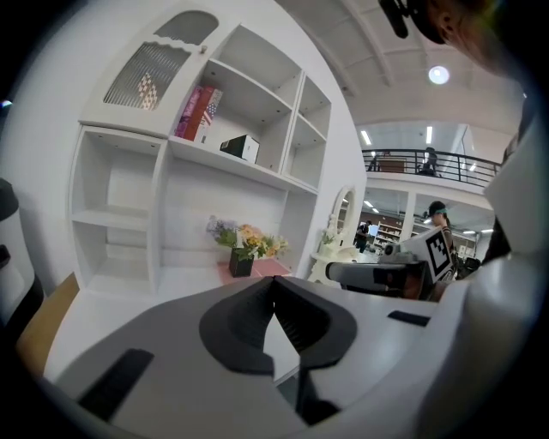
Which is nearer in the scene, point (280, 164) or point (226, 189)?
point (280, 164)

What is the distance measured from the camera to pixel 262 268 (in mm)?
733

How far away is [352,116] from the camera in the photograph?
3377 millimetres

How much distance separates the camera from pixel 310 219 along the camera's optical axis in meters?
0.716

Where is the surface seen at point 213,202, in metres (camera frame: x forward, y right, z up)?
(0.614, -0.296, 0.070)

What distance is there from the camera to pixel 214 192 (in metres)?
0.609

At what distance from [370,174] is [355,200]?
304.3 cm

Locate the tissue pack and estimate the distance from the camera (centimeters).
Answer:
[240,147], 40.5 centimeters

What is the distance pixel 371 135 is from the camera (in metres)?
3.575

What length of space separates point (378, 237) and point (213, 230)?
6.013m

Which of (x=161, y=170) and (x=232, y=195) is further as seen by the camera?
(x=232, y=195)

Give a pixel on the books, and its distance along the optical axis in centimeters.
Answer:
(198, 113), 34.0 centimeters

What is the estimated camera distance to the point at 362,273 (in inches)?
5.07

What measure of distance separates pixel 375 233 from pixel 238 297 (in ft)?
19.985

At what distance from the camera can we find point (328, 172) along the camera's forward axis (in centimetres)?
116.9

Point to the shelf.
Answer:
(224, 163)

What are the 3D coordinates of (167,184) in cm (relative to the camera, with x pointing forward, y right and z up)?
(46.9, -45.8, 14.1)

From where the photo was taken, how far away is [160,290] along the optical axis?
1.155ft

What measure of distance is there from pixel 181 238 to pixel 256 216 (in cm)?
42.6

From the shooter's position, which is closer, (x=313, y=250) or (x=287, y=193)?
(x=287, y=193)
